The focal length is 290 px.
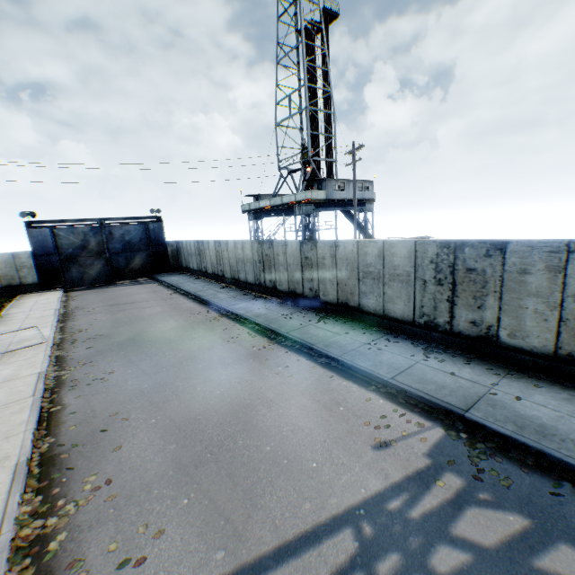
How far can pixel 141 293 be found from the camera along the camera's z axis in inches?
886

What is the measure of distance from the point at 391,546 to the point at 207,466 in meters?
3.36

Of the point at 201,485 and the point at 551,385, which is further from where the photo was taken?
the point at 551,385

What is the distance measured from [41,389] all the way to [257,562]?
27.1 ft

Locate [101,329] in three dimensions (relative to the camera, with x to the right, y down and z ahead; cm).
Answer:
(-925, 208, 1433)

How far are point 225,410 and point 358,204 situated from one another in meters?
29.6

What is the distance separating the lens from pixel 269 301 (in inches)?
650

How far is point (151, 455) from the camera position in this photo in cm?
589

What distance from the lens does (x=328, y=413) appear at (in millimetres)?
6785

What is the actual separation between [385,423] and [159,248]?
99.1 feet

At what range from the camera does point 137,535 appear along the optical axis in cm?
434

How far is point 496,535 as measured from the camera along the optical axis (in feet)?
13.1

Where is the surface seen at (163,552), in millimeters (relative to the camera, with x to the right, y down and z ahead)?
(-1770, 3764, 4090)

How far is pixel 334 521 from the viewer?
4336 millimetres

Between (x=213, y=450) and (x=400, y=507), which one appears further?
(x=213, y=450)

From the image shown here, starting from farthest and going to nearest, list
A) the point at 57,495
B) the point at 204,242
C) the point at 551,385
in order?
the point at 204,242
the point at 551,385
the point at 57,495

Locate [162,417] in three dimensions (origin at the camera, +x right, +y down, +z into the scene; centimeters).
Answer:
(-310, 321, 710)

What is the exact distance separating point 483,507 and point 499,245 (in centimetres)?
607

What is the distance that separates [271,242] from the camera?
53.6 ft

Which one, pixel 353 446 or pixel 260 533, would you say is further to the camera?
pixel 353 446

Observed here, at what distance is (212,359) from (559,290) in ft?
32.6

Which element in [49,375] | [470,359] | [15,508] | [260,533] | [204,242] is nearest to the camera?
[260,533]

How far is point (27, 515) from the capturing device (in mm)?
4773
